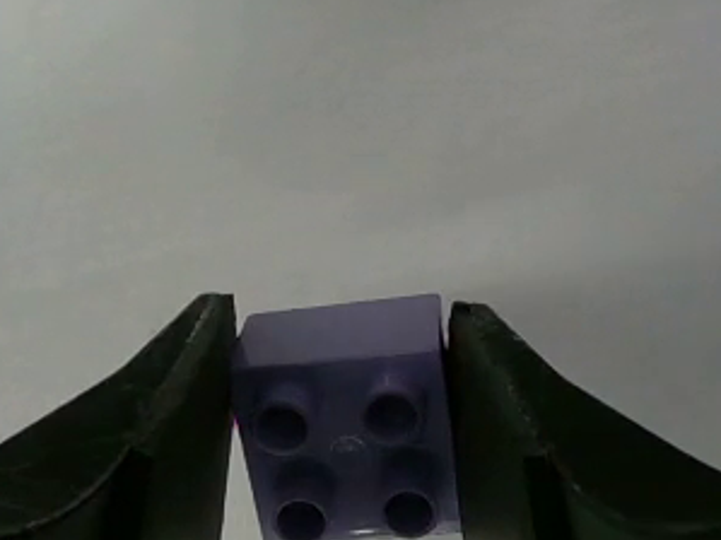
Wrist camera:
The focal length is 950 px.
Operator: Check whether the purple block measures more than 0.056 m from side to side.
[1] No
[2] Yes
Robot: [1] No
Operator: Say the depth of the purple block.
[1] 0.130 m
[2] 0.625 m
[3] 0.285 m
[4] 1.370 m
Robot: [1] 0.130 m
